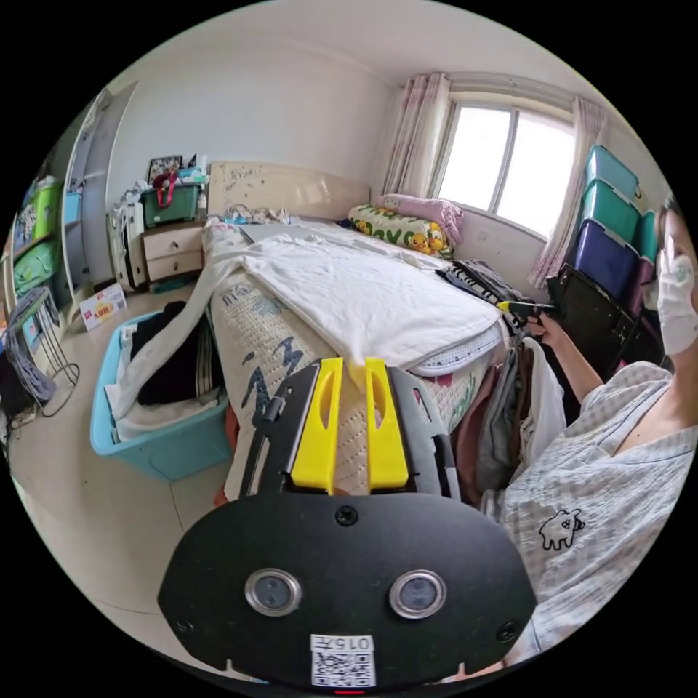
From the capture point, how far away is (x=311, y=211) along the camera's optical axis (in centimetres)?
266.6

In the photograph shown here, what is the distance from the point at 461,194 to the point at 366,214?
1.510 meters

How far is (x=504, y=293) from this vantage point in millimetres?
852

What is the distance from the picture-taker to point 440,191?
2.388m

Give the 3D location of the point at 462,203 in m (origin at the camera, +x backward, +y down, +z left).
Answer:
(-2.145, -2.135, -1.554)

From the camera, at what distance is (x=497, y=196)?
1.780 meters

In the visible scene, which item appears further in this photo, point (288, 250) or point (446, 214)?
point (446, 214)

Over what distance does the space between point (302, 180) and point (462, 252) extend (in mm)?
2488

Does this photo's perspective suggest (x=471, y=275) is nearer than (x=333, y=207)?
Yes

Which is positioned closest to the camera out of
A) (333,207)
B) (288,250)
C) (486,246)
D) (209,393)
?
(209,393)

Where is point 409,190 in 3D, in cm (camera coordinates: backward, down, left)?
(-240.3, -246.2, -87.4)

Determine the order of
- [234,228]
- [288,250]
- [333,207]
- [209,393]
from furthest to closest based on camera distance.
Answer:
[333,207] → [234,228] → [288,250] → [209,393]

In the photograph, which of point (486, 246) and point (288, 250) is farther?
point (486, 246)

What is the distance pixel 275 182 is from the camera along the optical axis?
2.100 meters

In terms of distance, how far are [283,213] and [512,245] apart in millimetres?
2791

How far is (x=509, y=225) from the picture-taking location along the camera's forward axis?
1.725 metres

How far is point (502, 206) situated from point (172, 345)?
11.364 feet

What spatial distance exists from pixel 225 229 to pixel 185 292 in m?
0.835

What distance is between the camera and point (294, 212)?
2517mm

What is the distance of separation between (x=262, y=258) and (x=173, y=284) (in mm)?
1938

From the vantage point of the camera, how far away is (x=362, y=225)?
233.7 cm

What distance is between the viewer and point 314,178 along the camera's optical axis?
2.350 m

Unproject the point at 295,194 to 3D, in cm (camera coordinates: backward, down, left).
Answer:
(-236.5, -233.9, 81.1)
